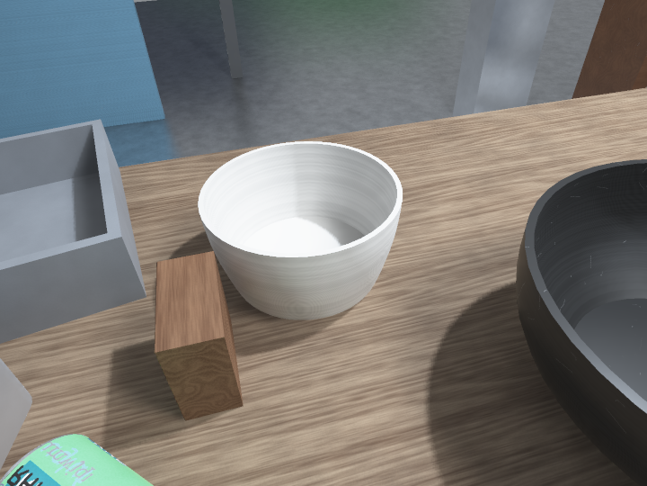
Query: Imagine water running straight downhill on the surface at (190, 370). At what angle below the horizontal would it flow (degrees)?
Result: 90
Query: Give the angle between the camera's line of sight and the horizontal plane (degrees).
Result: 40
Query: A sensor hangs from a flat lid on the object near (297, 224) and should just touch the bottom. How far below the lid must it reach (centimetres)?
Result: 6.6
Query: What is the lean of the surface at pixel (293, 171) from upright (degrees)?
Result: 8
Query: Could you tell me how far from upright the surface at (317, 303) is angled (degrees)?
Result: 13
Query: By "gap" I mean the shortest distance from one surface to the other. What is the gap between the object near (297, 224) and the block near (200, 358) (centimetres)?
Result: 0.7
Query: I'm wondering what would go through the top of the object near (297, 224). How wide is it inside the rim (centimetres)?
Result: 13.4
